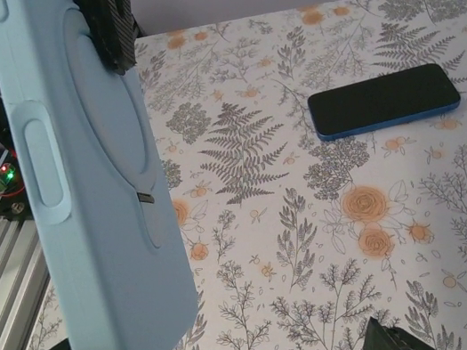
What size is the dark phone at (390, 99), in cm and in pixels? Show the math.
Actual size ≈ 14.7 cm
Opposite edges: (312, 120), (452, 84)
Size in the image = √((452 − 312)² + (120 − 84)²) = 145 px
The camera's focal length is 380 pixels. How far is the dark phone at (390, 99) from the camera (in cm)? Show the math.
Depth = focal length × actual size ÷ size in the image = 380 × 14.7 ÷ 145 = 38.5 cm
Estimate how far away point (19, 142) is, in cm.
8.0
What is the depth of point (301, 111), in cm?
44.0
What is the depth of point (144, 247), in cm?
10.3
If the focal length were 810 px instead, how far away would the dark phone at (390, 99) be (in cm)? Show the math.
Depth = focal length × actual size ÷ size in the image = 810 × 14.7 ÷ 145 = 82.1 cm
